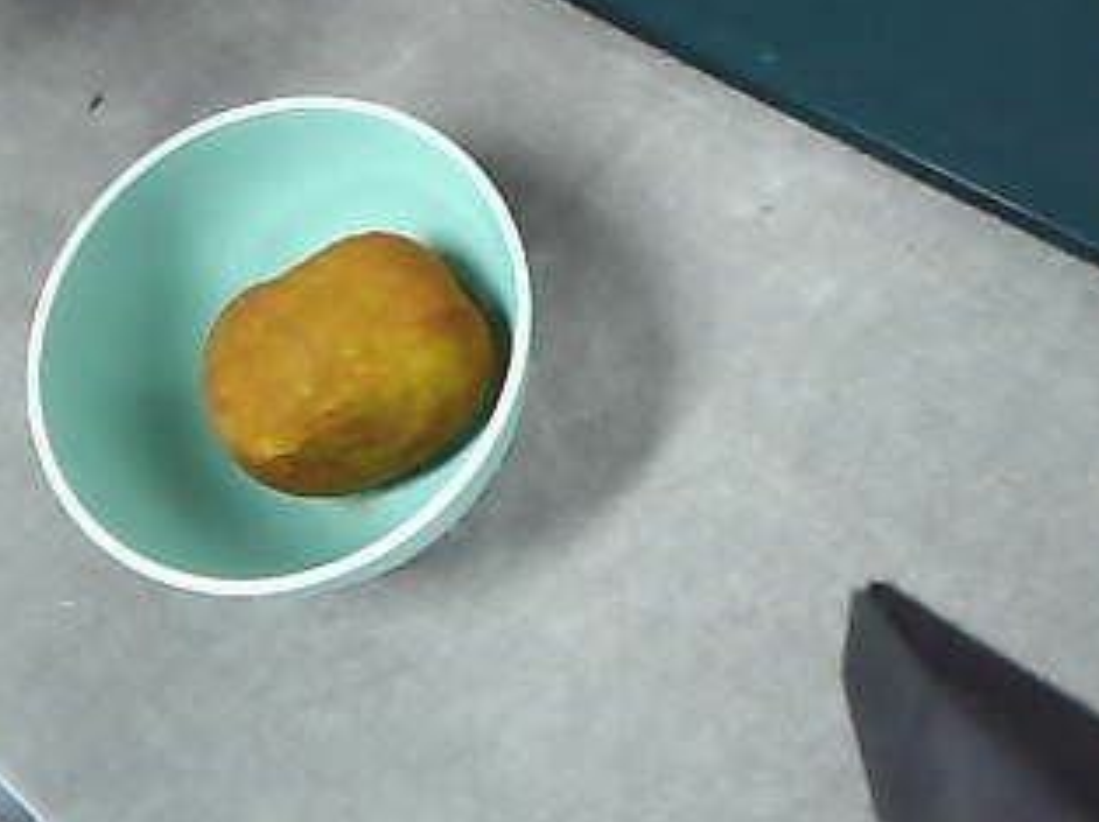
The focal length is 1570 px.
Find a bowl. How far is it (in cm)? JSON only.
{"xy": [264, 180], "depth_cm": 39.3}
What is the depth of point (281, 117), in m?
0.377
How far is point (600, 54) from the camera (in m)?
0.424
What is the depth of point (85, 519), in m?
0.335
